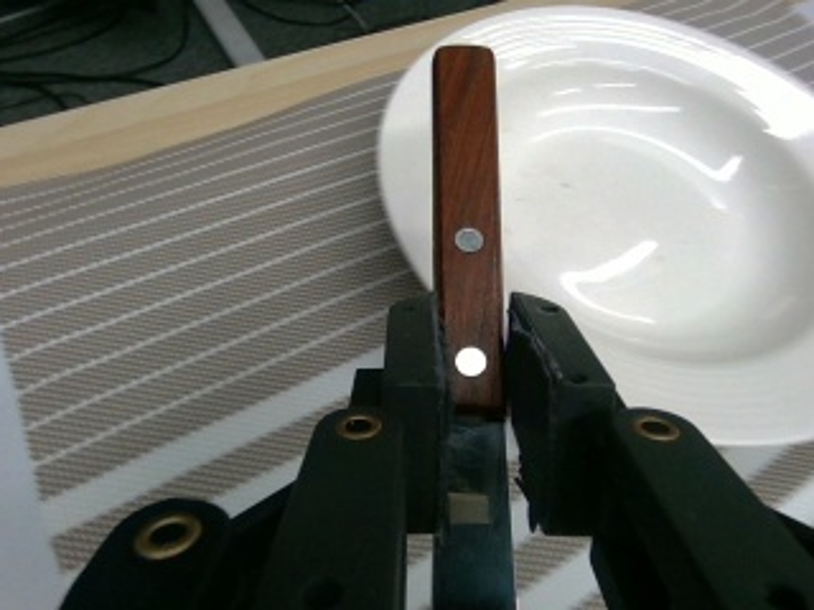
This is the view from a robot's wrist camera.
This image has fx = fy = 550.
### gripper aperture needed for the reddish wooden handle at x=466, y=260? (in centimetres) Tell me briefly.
Around 1.2 centimeters, I'd say.

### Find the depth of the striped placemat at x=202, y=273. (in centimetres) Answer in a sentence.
It's about 20.4 centimeters away.

